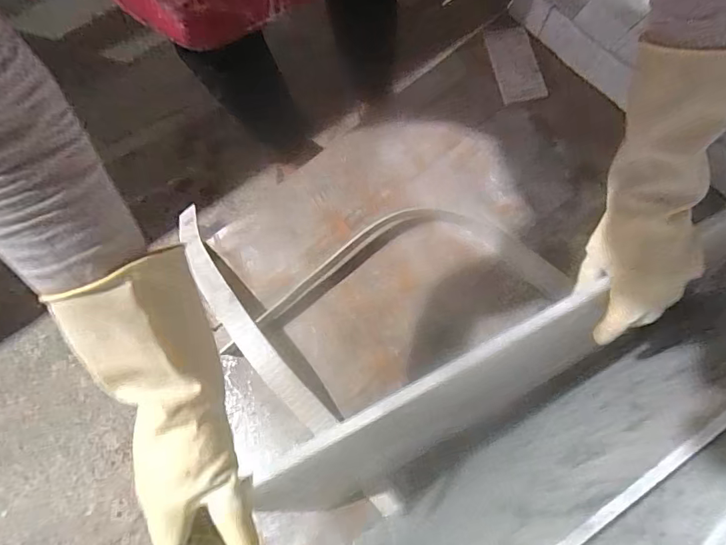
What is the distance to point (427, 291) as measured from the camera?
2.307ft

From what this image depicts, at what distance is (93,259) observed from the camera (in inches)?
12.23

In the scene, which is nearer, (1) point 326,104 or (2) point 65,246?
(2) point 65,246

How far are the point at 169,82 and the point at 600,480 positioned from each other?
130.8cm

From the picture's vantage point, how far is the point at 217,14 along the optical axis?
58.2cm

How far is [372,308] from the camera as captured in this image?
0.707 m

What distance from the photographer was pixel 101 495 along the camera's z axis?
2.890 feet

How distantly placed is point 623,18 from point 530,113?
0.612 feet

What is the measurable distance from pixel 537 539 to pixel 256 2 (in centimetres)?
62.0

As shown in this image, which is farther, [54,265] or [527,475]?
[527,475]

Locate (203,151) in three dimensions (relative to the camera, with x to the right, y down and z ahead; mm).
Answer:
(-345, -270, 1093)

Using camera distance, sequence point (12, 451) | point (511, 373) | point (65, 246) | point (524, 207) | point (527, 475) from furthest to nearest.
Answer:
1. point (12, 451)
2. point (524, 207)
3. point (511, 373)
4. point (527, 475)
5. point (65, 246)

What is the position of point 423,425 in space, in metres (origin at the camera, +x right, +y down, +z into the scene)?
(0.092, 0.219, 0.679)

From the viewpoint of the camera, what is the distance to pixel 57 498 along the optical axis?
0.884 metres

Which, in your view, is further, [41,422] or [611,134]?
[41,422]

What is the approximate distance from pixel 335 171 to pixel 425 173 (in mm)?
147

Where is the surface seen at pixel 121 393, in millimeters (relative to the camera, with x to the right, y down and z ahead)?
(-163, 83, 351)

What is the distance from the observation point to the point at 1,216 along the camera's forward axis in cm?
28.4

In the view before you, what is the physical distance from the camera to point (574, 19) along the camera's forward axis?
699mm

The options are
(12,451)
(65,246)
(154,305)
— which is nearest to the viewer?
(65,246)

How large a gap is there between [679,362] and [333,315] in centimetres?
45.4

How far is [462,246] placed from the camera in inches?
28.30

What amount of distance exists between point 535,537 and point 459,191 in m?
0.511
